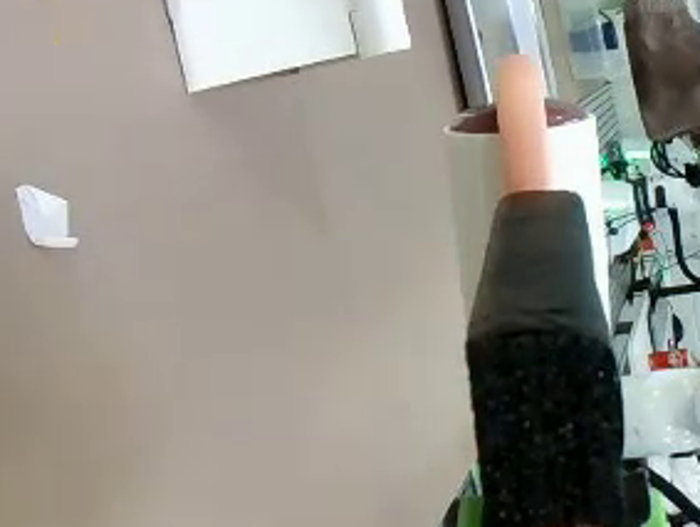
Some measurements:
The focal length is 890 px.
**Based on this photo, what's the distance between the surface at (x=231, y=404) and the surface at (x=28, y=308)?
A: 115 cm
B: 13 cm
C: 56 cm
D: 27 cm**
B: 13 cm

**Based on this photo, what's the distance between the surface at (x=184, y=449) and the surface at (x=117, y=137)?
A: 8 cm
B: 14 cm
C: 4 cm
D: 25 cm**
B: 14 cm

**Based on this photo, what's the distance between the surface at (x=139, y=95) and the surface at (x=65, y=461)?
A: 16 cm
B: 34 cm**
A: 16 cm

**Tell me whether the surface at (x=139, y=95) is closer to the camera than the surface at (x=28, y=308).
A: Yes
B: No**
B: No

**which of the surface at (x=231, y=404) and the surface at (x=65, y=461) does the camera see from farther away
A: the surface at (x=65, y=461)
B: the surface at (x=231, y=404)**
B: the surface at (x=231, y=404)

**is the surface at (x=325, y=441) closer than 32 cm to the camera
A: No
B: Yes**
A: No

